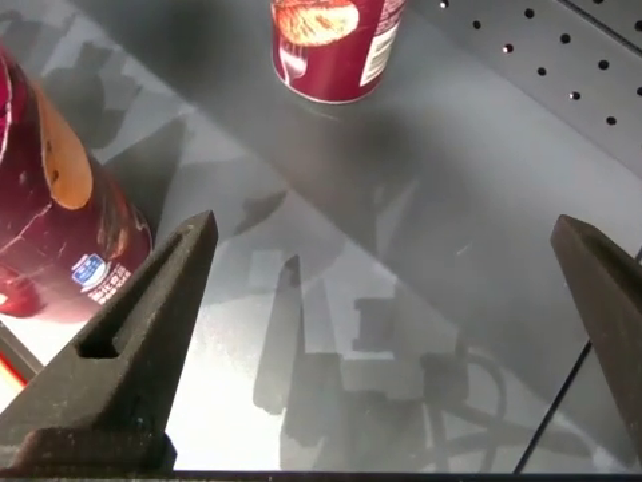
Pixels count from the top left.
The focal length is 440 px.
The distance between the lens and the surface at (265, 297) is 0.213m.
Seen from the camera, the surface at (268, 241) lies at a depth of 0.225m.
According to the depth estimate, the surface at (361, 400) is 0.197m from the camera.
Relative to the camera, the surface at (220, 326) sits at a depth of 0.206m.
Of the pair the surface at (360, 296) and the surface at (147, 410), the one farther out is the surface at (360, 296).
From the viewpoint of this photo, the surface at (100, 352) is 0.081m away.
